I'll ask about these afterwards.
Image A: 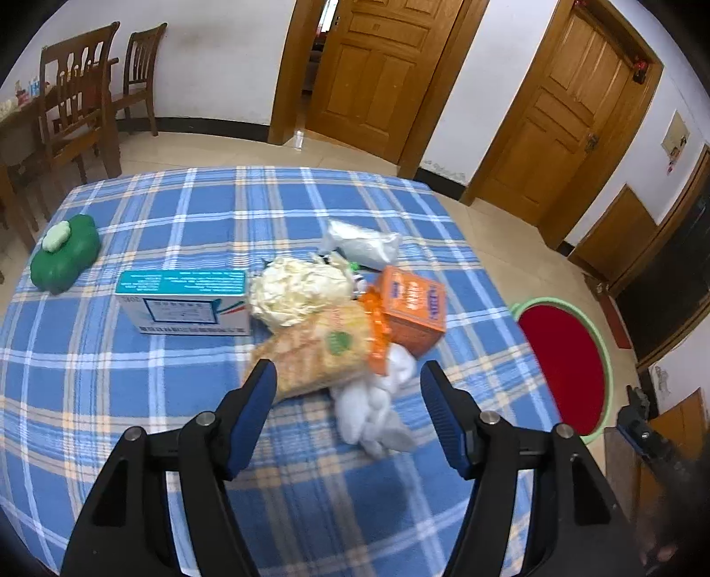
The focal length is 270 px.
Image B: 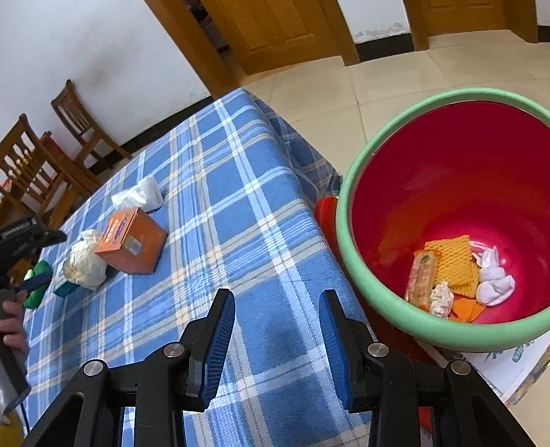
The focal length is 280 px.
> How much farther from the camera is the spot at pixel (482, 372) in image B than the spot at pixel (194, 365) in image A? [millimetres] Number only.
103
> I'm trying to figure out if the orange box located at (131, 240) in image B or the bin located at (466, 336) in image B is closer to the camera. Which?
bin
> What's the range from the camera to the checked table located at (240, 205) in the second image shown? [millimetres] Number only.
229
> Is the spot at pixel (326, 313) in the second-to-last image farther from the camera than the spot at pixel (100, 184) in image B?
nope
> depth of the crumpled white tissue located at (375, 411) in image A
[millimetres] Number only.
131
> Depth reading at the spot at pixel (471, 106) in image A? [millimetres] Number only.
1174
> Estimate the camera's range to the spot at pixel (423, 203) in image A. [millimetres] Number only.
361
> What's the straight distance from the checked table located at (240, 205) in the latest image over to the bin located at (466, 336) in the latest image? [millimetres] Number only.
191
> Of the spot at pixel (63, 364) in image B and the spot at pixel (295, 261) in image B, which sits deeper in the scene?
spot at pixel (63, 364) in image B
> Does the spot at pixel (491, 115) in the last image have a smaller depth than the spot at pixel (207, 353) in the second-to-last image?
nope
